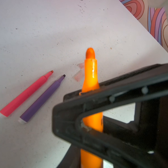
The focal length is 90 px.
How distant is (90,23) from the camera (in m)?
0.369

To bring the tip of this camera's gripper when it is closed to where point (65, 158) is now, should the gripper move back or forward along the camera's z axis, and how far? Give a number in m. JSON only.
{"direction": "back", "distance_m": 0.030}

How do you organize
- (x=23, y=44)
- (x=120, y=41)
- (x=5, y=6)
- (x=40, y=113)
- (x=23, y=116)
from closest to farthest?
(x=23, y=116) < (x=40, y=113) < (x=23, y=44) < (x=5, y=6) < (x=120, y=41)

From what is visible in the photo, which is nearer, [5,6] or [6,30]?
[6,30]

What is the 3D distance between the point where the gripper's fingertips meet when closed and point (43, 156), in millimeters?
141

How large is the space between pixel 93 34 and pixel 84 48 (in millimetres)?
84

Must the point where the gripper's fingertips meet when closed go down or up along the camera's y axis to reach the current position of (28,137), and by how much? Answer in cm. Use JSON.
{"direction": "down", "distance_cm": 4.3}

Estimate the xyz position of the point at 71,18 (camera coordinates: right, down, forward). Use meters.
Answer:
(-0.044, -0.225, 0.352)

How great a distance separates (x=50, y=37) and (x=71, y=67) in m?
0.109

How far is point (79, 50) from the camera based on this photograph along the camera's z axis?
0.301 m

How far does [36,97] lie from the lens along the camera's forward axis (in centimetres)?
22.1

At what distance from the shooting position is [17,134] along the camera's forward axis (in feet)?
0.621

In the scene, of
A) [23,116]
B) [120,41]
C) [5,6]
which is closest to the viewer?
[23,116]

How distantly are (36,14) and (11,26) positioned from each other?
87 mm

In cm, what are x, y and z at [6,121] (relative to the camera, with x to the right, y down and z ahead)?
(-13.8, 6.4, 19.4)

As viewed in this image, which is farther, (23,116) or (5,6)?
(5,6)

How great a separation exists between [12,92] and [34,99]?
0.043 m

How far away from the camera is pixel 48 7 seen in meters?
0.346

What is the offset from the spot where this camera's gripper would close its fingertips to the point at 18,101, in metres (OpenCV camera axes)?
(-0.136, -0.017, 0.106)

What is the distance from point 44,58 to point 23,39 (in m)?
0.075

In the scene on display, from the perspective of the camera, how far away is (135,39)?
0.401 m

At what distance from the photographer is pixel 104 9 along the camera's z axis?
43.9 cm

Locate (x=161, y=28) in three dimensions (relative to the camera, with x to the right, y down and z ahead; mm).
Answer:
(426, -287, 453)

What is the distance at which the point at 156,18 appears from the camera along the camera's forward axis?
0.456 meters

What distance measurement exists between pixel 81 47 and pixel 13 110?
0.745 feet

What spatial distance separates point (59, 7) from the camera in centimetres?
36.0

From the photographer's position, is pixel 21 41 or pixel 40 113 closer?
pixel 40 113
